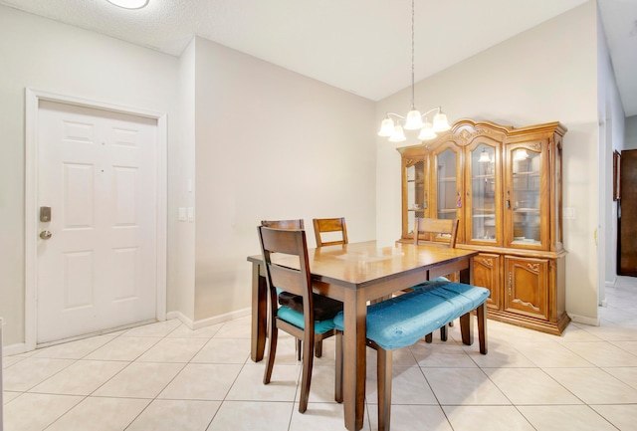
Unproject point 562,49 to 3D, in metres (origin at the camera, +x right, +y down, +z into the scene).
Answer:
(2.26, -1.54, 2.79)

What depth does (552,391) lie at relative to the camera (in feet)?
5.83

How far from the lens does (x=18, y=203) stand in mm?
2285

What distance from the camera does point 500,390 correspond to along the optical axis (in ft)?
5.89

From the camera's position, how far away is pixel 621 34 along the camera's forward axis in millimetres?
3084

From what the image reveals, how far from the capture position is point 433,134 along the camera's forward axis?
7.17 ft

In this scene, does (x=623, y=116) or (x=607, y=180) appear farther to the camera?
(x=623, y=116)

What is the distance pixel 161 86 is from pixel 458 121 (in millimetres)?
2996

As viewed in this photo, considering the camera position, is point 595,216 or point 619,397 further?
point 595,216

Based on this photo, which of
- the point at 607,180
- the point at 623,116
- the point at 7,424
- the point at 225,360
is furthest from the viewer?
the point at 623,116

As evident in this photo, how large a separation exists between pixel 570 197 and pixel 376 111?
8.52 ft

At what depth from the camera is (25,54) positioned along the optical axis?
2299 millimetres

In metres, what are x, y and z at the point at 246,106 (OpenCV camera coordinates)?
(-0.73, -1.10, 3.04)

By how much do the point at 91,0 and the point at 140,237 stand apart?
6.24 feet

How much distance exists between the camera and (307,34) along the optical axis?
281cm

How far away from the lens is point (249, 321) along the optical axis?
2.94 meters

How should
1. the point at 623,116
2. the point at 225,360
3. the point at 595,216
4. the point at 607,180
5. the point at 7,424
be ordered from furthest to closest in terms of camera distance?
1. the point at 623,116
2. the point at 607,180
3. the point at 595,216
4. the point at 225,360
5. the point at 7,424

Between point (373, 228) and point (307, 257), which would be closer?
point (307, 257)

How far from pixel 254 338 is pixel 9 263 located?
1940 mm

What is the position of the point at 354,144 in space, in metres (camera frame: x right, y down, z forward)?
(0.50, -0.97, 4.13)

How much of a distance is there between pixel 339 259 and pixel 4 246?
248 centimetres

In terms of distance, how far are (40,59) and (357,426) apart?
11.1 feet

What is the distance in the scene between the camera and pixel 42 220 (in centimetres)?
239
